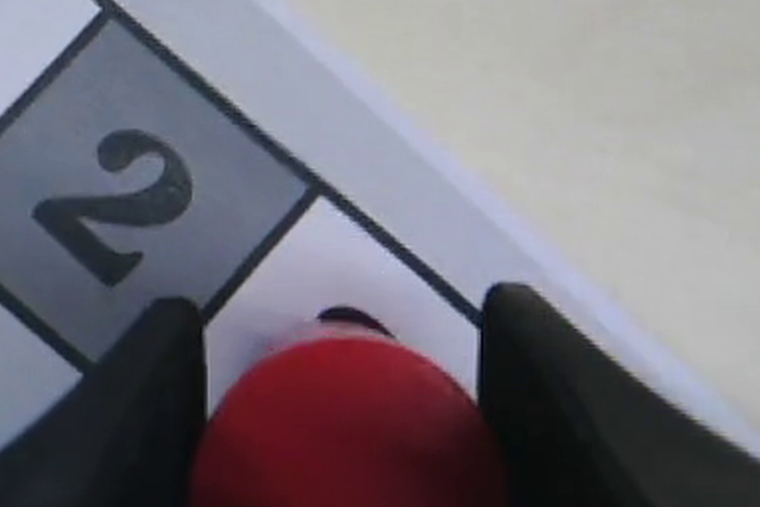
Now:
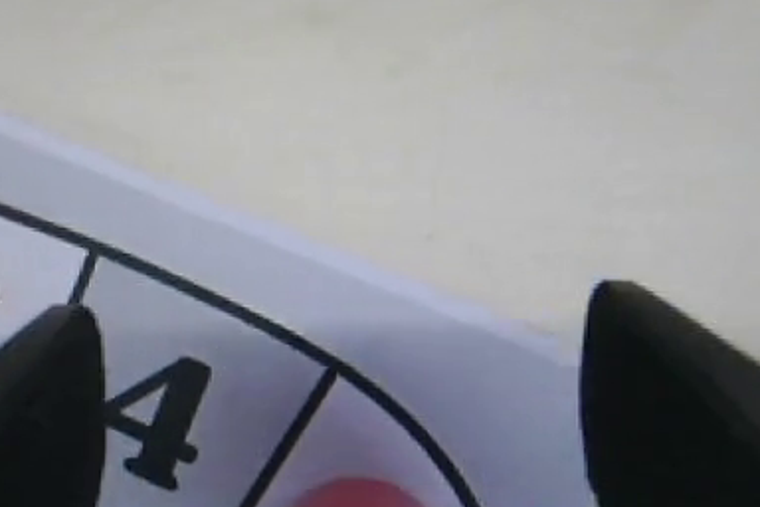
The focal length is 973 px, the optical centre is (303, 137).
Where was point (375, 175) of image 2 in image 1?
out of view
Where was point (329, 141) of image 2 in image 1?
out of view
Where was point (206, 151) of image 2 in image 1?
[698, 307]
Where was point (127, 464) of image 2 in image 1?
on the gripper
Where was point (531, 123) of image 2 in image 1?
out of view
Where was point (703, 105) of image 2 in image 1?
out of view
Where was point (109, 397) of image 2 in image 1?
on the gripper
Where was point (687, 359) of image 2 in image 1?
on the gripper
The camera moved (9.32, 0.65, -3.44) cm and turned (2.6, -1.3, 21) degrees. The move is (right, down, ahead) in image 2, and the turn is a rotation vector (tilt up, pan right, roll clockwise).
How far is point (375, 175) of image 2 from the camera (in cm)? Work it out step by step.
Match in image 1: out of view, so can't triangulate
Depth ≈ 18.8 cm
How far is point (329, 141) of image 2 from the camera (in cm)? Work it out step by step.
Match in image 1: out of view, so can't triangulate
Depth ≈ 18.9 cm
